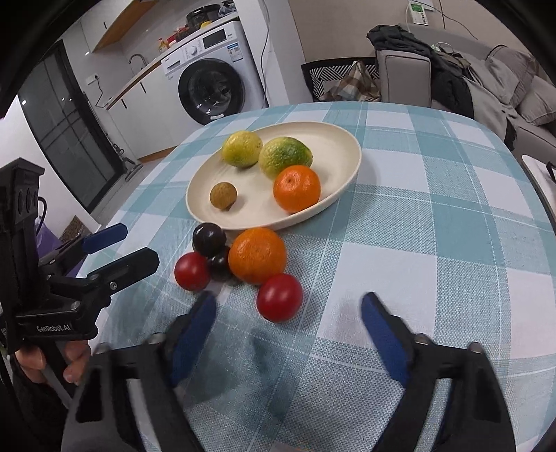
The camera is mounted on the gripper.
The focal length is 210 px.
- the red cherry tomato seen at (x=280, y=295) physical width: 2.6 centimeters
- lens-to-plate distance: 22.8 centimeters
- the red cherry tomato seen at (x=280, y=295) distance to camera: 12.2 centimeters
